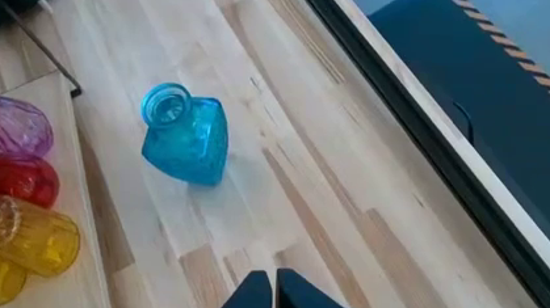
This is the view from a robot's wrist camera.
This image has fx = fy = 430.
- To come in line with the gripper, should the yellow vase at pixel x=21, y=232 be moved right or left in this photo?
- right
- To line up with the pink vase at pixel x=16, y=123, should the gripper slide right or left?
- left
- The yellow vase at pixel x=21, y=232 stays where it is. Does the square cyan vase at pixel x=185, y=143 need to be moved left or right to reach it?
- left
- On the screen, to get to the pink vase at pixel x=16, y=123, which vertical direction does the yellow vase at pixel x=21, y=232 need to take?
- up
